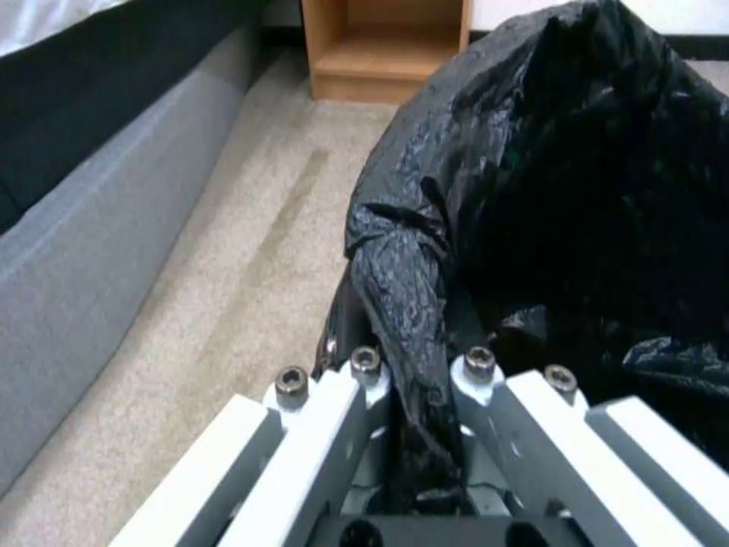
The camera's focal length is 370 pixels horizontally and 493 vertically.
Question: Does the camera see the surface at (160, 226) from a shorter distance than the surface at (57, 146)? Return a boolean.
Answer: false

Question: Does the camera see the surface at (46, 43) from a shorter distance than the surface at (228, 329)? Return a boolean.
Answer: true

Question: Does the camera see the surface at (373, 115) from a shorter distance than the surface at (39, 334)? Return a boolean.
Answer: false

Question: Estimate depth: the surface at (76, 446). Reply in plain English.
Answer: 46.3 centimeters from the camera.

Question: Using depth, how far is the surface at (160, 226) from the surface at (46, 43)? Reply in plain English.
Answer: It comes to 25.1 centimeters.

